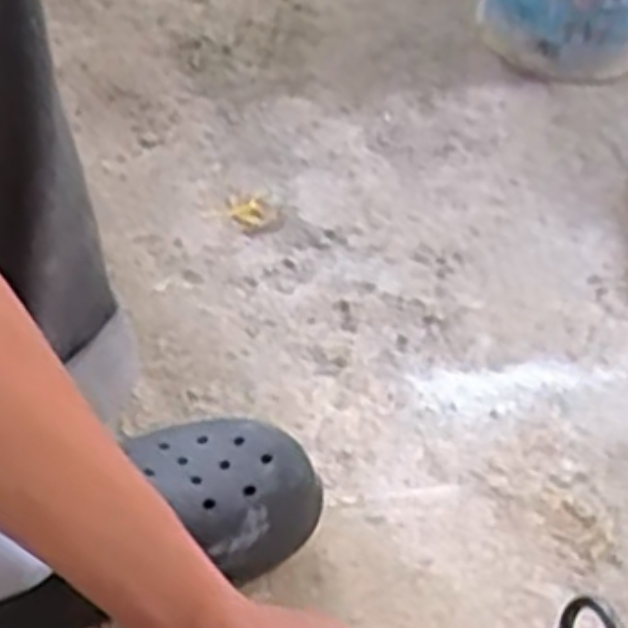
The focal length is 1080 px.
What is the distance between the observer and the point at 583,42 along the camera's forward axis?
44.34 inches

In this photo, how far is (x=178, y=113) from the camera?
1.048 m

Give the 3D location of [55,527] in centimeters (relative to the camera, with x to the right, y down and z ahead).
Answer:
(-10.4, 8.5, 42.4)

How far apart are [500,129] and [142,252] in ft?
1.219

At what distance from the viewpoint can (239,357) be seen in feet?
2.721

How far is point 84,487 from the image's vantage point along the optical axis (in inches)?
16.41

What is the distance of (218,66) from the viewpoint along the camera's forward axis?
3.621 feet

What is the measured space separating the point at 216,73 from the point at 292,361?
0.386 meters

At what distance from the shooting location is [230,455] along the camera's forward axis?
26.60 inches

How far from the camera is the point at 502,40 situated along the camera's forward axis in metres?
1.121

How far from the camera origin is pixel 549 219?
98.1 cm

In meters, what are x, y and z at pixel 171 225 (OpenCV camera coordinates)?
(-0.121, -0.073, 0.931)

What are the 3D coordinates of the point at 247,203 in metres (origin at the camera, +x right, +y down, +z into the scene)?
(-0.059, -0.092, 0.955)

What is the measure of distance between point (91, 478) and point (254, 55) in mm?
770

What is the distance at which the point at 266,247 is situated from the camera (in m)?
0.925
